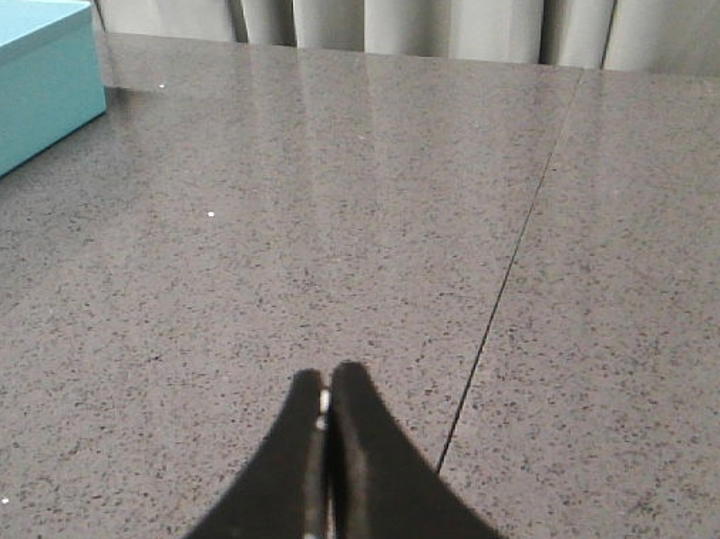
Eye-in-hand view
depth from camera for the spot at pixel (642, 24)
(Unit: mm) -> 648
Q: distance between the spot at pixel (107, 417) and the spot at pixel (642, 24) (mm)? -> 569
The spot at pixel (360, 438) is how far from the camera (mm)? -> 89
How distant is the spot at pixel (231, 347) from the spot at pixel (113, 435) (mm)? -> 78
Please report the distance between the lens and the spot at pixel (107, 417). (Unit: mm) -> 356
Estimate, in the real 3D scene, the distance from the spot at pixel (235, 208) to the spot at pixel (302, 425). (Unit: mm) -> 433
